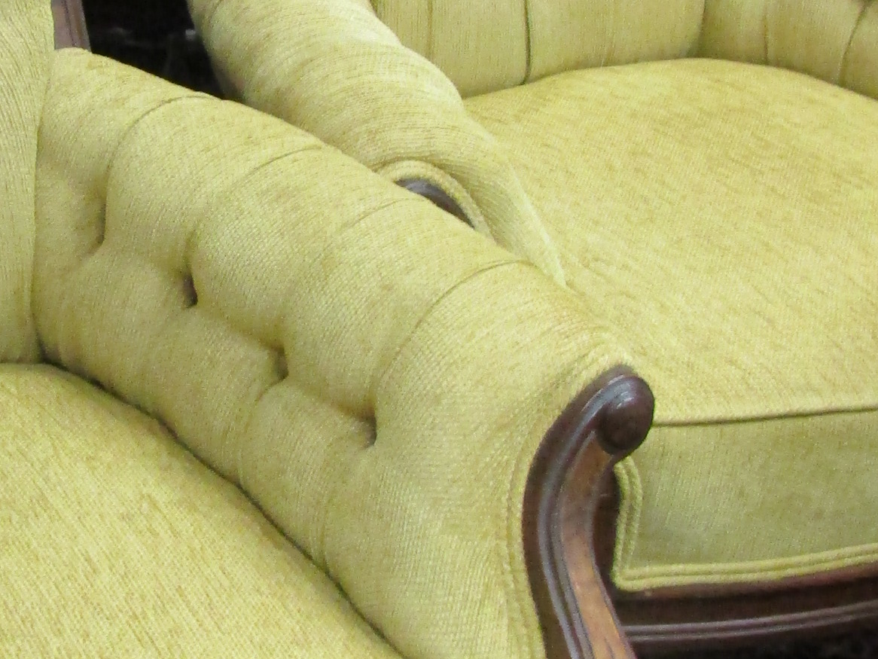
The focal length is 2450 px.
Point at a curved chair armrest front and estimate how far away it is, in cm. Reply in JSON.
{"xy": [326, 359], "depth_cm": 122.6}
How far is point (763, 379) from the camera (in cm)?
139.8
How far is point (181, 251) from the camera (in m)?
1.33
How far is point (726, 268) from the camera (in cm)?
149.1
